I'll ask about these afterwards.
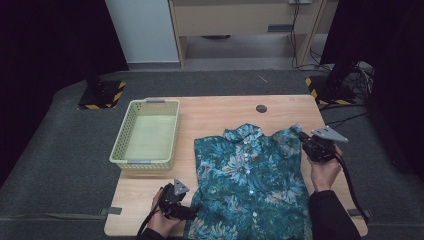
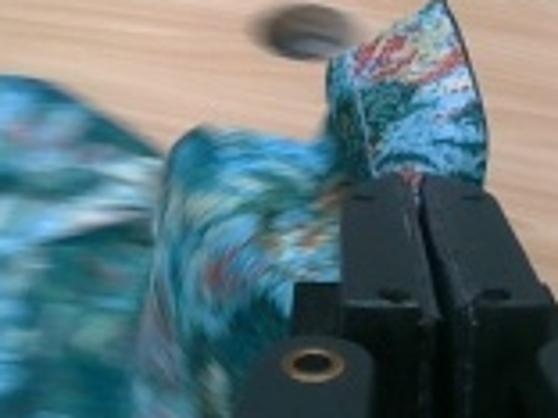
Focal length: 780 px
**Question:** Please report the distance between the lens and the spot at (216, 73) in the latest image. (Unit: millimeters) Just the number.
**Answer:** 346

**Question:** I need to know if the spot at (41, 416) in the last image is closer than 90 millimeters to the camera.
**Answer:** No.

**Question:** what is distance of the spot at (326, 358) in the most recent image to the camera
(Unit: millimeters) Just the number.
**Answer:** 71

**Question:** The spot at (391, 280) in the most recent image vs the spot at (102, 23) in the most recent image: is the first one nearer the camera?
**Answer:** Yes.

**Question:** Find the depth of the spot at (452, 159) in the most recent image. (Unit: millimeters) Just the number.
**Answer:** 137

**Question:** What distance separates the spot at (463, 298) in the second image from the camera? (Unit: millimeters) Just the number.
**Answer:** 77

